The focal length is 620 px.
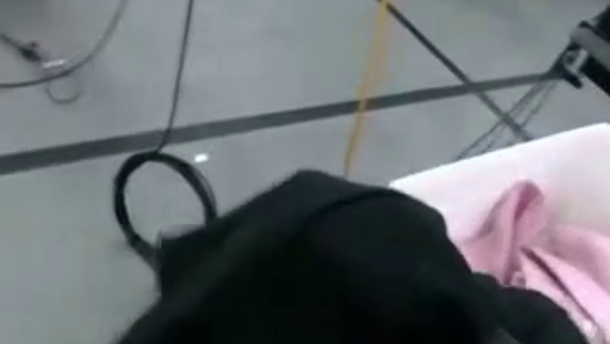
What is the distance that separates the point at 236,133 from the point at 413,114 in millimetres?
810

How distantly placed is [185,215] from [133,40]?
0.917 m

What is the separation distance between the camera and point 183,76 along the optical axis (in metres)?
2.402

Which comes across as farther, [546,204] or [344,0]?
[344,0]

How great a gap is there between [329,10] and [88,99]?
1.394 metres

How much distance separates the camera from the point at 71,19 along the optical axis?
8.092 feet

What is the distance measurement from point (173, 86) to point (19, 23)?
542mm

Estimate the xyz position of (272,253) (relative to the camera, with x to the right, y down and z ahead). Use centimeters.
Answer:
(-0.6, 1.6, 12.1)

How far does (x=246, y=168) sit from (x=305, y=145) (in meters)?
0.279

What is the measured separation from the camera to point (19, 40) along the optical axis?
2298 millimetres

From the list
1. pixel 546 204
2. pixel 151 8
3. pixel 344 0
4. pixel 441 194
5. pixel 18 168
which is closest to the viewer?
pixel 441 194

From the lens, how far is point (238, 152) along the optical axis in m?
2.182

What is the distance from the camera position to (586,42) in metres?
1.047

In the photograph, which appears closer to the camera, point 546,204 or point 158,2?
point 546,204

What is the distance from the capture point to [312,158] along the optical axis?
2270mm

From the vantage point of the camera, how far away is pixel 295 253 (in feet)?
0.393

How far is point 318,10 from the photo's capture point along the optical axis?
311.1 centimetres

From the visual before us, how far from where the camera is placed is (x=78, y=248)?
1.715 metres

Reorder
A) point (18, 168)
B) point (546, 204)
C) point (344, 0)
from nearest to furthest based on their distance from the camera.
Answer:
1. point (546, 204)
2. point (18, 168)
3. point (344, 0)

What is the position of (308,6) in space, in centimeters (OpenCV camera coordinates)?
(3.5, -78.9, 310.0)

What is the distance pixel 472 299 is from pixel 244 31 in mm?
2732

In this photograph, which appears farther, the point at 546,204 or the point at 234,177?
the point at 234,177

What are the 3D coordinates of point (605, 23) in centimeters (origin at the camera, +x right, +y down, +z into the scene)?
(53.7, -26.9, 106.0)
